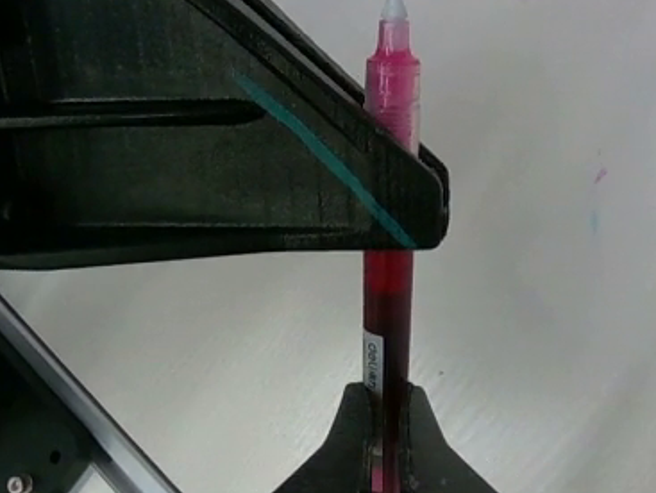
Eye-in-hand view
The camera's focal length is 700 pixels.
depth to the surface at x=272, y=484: 29.7 cm
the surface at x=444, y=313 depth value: 28.7 cm
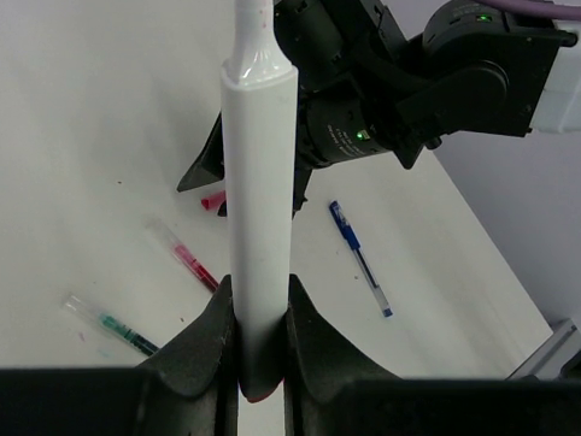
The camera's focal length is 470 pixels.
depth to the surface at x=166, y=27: 57.5 cm
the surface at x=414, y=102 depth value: 26.8 cm
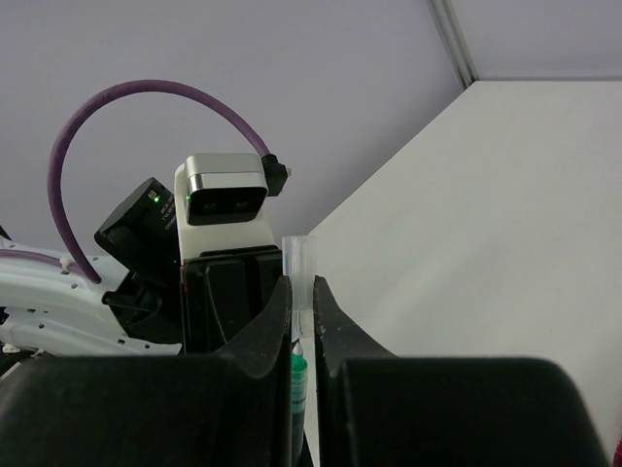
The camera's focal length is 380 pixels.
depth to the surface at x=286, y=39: 68.7 cm
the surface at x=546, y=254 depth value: 44.6 cm
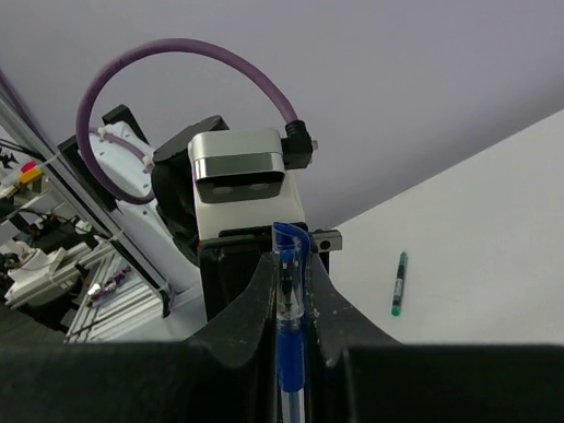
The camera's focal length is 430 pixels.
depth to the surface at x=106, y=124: 51.3 cm
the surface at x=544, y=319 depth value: 45.1 cm
